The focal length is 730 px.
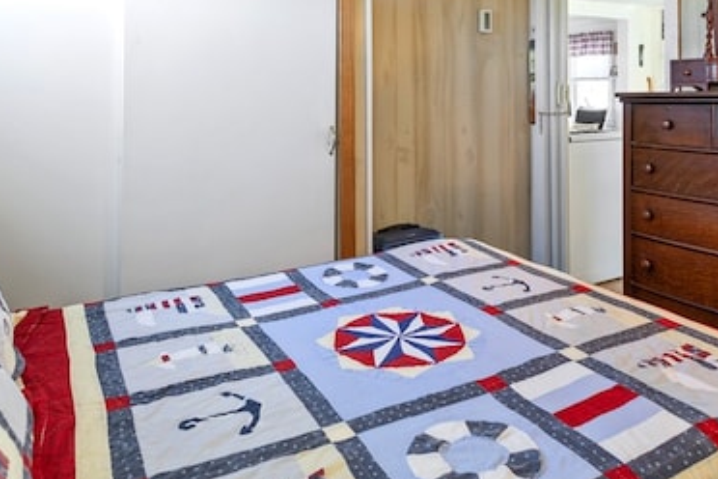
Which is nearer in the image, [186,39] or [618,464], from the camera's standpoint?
[618,464]

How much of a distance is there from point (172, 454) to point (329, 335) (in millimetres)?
593

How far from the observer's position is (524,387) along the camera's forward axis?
1.39 m

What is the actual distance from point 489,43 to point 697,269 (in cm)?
185

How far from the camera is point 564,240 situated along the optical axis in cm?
415

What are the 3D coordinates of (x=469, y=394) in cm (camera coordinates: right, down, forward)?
(21, 30, 137)

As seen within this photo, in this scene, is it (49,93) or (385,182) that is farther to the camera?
(385,182)

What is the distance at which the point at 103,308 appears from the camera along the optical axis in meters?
2.02

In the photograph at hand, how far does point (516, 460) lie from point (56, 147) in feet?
7.29

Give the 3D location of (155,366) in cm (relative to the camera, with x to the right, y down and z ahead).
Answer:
(-44, 28, 159)

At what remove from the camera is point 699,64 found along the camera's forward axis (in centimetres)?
291

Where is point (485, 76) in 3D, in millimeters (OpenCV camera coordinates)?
(699, -895, 4026)

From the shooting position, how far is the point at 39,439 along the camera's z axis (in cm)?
127

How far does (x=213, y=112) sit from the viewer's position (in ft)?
9.72

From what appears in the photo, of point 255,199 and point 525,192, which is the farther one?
point 525,192

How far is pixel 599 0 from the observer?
7420mm

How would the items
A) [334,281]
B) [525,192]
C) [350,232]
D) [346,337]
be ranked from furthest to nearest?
[525,192] > [350,232] > [334,281] > [346,337]

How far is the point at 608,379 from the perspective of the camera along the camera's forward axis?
1.40 m

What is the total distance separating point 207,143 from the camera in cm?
296

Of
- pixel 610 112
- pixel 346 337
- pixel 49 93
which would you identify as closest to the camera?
pixel 346 337

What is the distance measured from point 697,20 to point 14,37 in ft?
9.09

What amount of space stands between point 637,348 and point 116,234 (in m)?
2.04

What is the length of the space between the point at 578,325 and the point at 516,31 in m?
2.76
